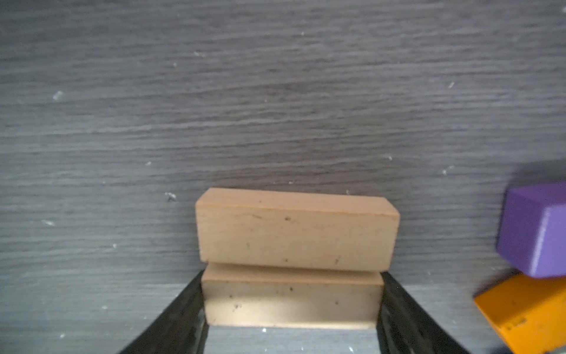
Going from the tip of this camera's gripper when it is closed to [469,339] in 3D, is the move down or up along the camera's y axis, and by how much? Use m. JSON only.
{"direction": "down", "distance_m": 0.036}

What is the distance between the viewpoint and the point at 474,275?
9.6 centimetres

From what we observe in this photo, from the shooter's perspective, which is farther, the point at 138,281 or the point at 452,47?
the point at 138,281

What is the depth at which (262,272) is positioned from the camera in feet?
0.25

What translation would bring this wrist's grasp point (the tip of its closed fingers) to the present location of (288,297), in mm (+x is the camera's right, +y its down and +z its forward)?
(1, -4, -17)

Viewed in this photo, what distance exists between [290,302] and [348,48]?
0.09 meters

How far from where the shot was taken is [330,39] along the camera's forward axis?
0.07m

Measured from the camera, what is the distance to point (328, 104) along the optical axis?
75 millimetres

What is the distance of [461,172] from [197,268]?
12.5 cm

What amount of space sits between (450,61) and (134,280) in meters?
0.17

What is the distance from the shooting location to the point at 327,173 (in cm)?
8.2

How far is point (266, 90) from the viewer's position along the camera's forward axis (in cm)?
7.4

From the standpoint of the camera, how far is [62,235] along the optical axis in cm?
9.3

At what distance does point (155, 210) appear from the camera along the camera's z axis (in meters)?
0.09

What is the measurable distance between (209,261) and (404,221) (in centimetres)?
8.4

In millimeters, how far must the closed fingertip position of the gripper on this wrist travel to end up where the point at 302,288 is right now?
21

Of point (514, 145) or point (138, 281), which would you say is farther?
point (138, 281)

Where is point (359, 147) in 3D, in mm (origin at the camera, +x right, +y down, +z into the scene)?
(28, -8, 79)

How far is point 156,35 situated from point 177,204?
61mm

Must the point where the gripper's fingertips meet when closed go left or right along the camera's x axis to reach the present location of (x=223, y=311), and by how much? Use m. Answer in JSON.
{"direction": "left", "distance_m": 0.026}

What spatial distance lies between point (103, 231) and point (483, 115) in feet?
0.55

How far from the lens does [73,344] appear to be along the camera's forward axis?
4.43 inches

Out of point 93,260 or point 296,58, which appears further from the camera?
point 93,260

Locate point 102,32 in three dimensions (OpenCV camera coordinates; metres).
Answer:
(-0.066, -0.045, 0.069)

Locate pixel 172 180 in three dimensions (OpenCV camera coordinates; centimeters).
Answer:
(-5.0, 0.4, 8.4)
